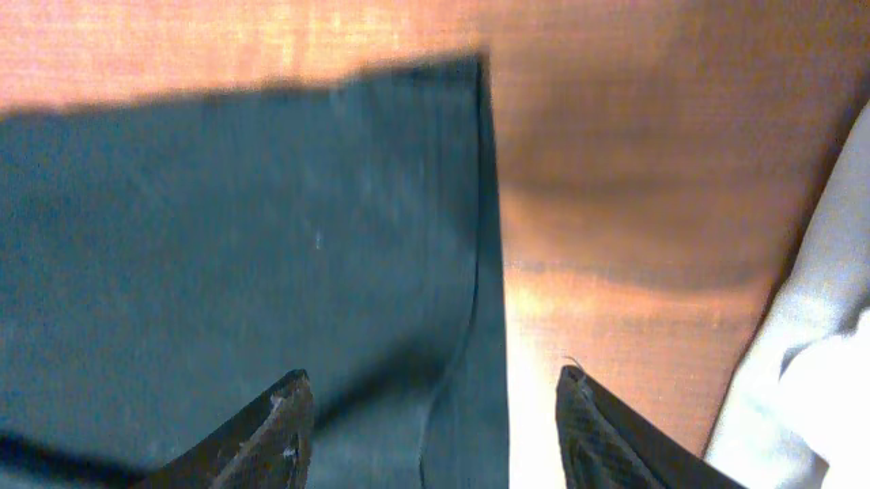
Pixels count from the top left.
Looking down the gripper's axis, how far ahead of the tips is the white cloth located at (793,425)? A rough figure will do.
Approximately 0.03 m
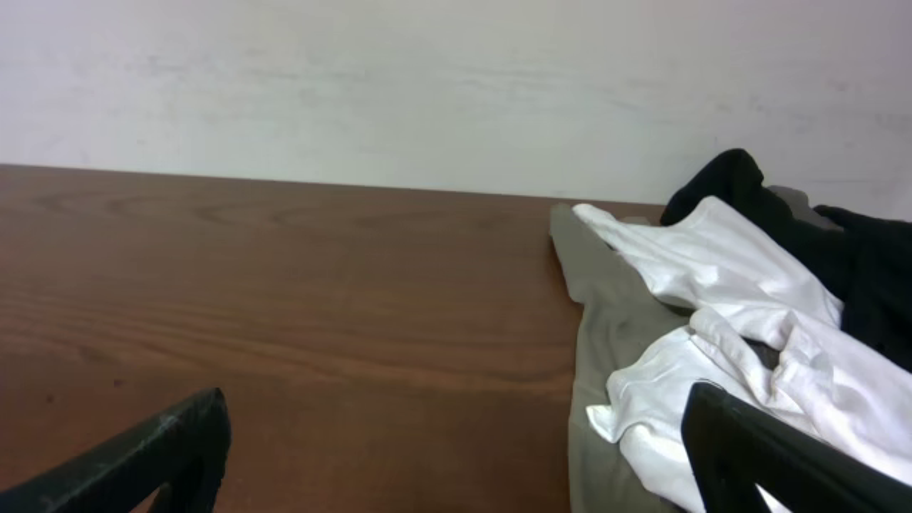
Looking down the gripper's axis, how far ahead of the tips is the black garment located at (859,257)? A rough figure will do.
Approximately 0.28 m
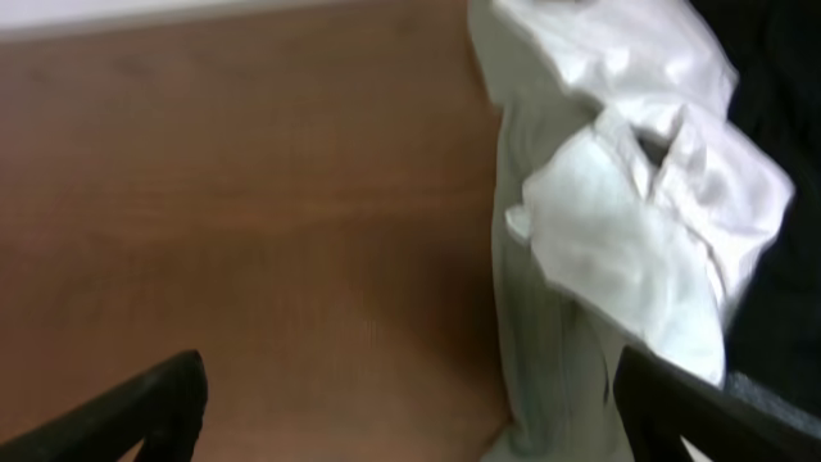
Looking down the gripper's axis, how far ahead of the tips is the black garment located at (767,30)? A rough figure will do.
Approximately 0.31 m
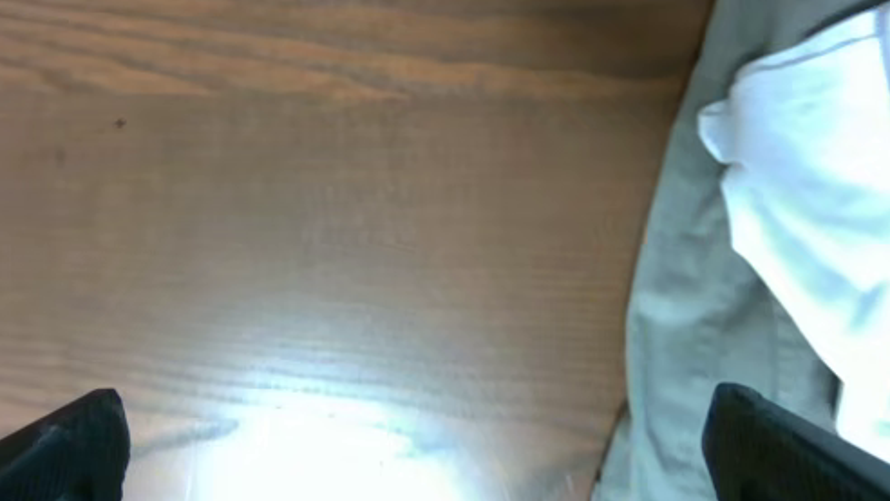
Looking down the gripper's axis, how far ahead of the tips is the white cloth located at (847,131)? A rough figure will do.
Approximately 0.19 m
